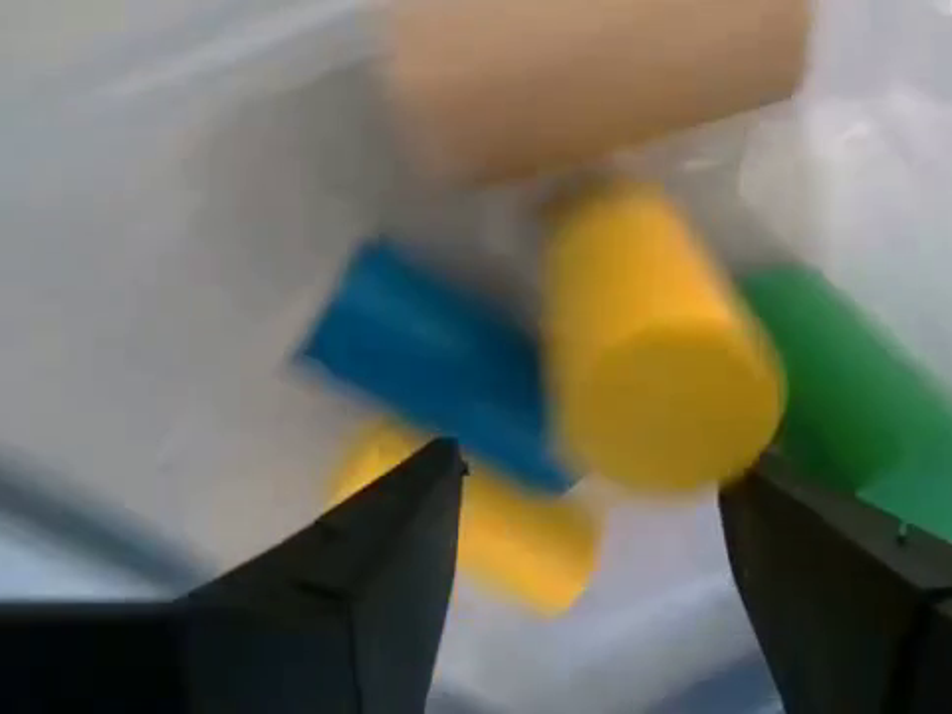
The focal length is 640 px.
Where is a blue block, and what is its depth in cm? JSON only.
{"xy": [431, 367], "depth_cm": 12.5}
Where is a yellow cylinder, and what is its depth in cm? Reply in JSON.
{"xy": [667, 367], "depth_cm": 8.3}
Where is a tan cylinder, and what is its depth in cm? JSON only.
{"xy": [586, 72], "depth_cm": 9.3}
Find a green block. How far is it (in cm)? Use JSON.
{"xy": [873, 405], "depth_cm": 10.5}
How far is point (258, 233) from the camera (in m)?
0.138
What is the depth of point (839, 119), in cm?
12.9
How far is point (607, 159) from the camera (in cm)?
13.1
